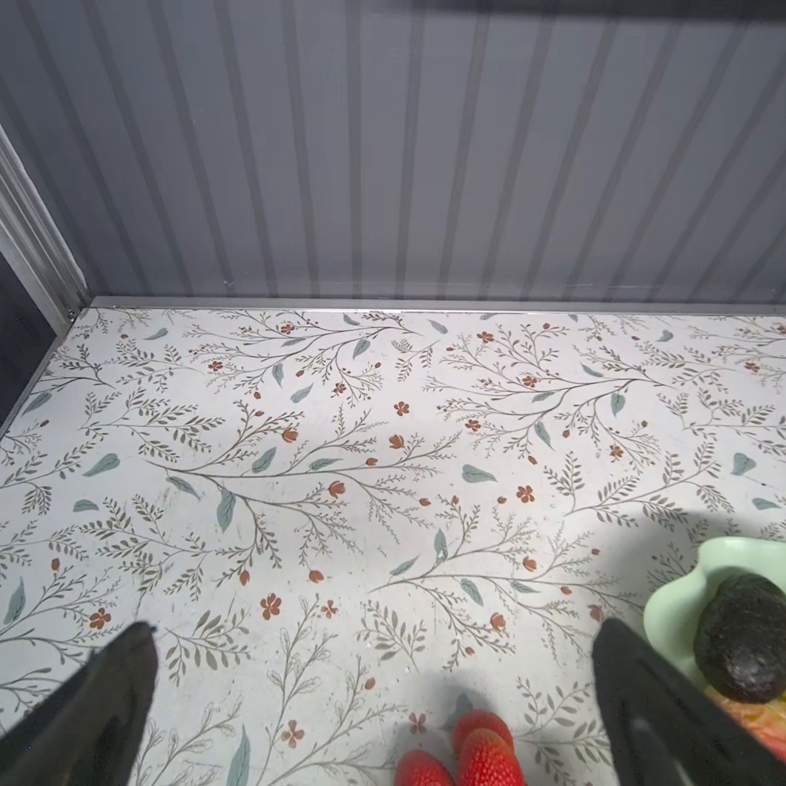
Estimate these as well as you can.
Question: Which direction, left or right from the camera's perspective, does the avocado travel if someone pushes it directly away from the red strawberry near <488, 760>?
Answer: right

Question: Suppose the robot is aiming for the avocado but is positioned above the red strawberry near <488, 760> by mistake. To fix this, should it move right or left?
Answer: right

